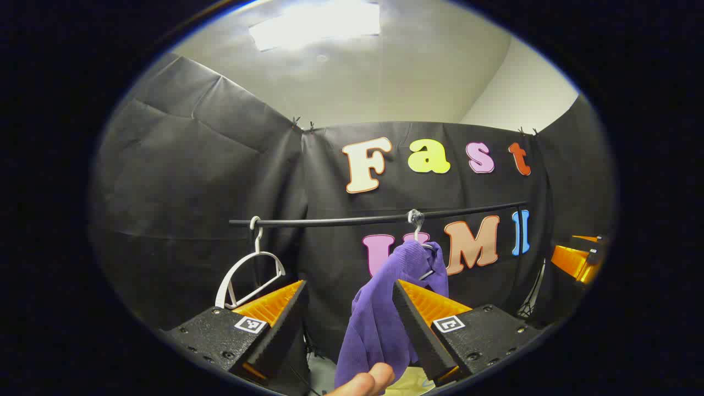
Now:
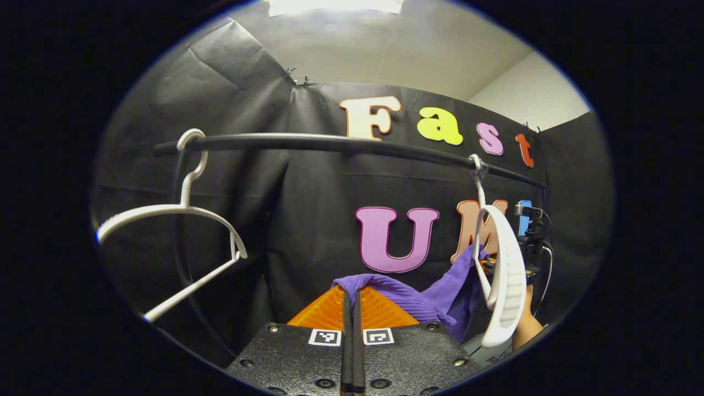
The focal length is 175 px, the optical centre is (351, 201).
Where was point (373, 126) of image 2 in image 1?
[370, 169]
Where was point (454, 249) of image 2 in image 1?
[447, 263]
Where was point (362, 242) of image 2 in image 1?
[369, 262]
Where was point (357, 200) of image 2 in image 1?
[363, 230]
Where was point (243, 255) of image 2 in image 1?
[282, 274]
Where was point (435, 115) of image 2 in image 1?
[424, 147]
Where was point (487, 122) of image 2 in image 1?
[476, 141]
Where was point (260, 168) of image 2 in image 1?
[287, 212]
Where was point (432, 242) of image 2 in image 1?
hidden
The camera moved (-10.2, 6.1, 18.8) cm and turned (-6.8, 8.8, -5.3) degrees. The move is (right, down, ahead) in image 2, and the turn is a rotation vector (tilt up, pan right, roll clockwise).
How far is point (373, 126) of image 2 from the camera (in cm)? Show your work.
Same point in image 1: (370, 169)
Lens distortion: too large to triangulate
Depth ≈ 65.5 cm
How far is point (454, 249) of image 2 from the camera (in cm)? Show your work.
Same point in image 1: (447, 263)
Lens distortion: too large to triangulate
Depth ≈ 58.6 cm
